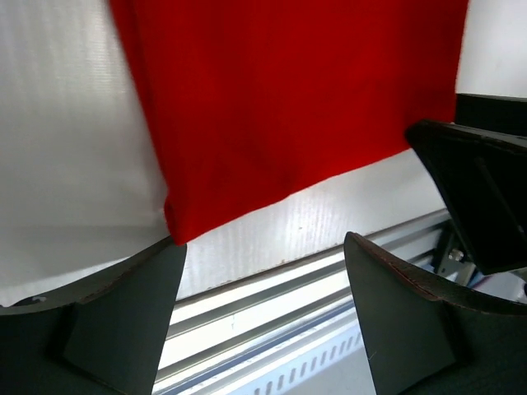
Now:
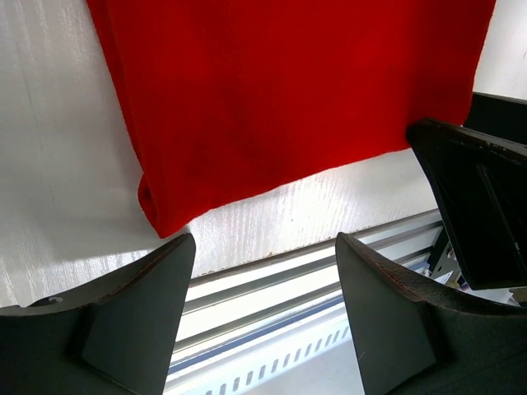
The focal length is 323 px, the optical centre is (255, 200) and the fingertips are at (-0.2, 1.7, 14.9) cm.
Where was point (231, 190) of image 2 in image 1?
[247, 201]
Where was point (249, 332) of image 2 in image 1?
[263, 342]
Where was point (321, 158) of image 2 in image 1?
[327, 166]
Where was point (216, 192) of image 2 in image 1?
[233, 203]
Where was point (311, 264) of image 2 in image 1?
[321, 270]
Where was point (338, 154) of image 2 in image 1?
[343, 161]
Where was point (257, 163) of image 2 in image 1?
[267, 175]
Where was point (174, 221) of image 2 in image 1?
[193, 230]
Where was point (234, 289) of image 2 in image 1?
[250, 298]
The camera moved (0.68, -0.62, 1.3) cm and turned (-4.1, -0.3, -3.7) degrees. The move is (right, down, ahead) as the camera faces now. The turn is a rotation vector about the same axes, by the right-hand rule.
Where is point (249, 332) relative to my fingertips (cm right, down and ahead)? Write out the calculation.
Match in image 1: (263, 342)
Lens distortion: small, but the parallax is too slight for a reliable depth
Depth ≈ 21.1 cm
Right of the camera = (x − centre x) × depth ÷ focal length = (249 − 255) × 21.1 ÷ 323 = -0.4 cm
Down from the camera = (y − centre y) × depth ÷ focal length = (332 − 200) × 21.1 ÷ 323 = 8.6 cm
From the fingertips = (right, down, depth) − fingertips = (-0.4, 8.6, 21.1) − (-0.2, 1.7, 14.9) = (-0.2, 6.9, 6.2) cm
Between the fingers? no
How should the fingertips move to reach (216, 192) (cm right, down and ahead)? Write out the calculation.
Match in image 1: (233, 203)
Lens distortion: small
Corrected for the turn = (233, 203) rotated by (4.1, 0.3, 3.7) degrees = (235, 179)
Disparity in x = 235 − 216 = 19 px
Pixels from centre = 235 − 255 = -20 px
Depth = (focal length × move right − pixels from centre × move ahead) ÷ disparity = (323 × 0.68 − (-20) × 1.3) ÷ 19 = (219.64 − (-26)) ÷ 19 = 245.64 ÷ 19 = 12.9 cm
Right of the camera = (x − centre x) × depth ÷ focal length = (216 − 255) × 12.9 ÷ 323 = -1.6 cm
Down from the camera = (y − centre y) × depth ÷ focal length = (192 − 200) × 12.9 ÷ 323 = -0.3 cm
From the fingertips = (right, down, depth) − fingertips = (-1.6, -0.3, 12.9) − (-0.2, 1.7, 14.9) = (-1.4, -2.0, -2.0) cm
Between the fingers? no
